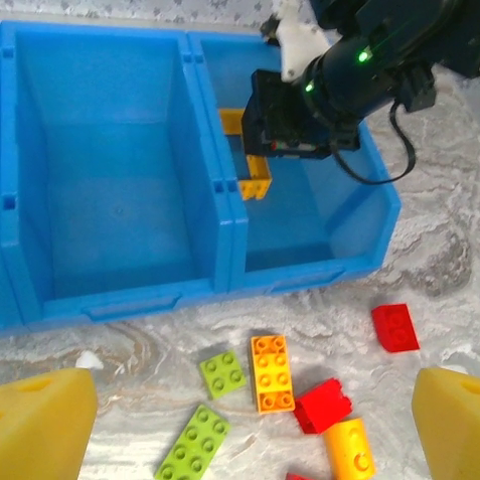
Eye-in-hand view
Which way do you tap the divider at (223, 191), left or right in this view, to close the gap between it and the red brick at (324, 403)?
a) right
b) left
a
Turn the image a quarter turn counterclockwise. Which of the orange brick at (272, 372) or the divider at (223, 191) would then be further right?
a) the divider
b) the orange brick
b
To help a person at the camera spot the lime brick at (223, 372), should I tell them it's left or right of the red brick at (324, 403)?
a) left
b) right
a
